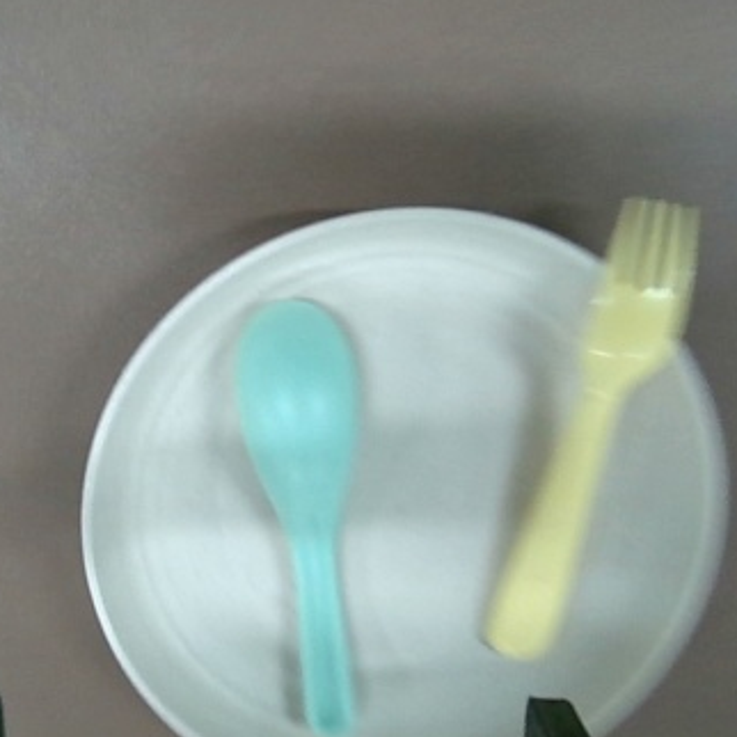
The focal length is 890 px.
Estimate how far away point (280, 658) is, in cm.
30.9
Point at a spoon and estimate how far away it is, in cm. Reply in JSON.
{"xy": [296, 355], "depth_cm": 26.2}
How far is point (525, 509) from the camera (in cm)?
30.2
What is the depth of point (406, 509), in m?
0.298
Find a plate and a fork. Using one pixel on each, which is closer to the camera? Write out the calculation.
Plate: at (458, 303), depth: about 27.7 cm
Fork: at (642, 298), depth: about 25.0 cm
Depths: 25.0 < 27.7
Answer: fork
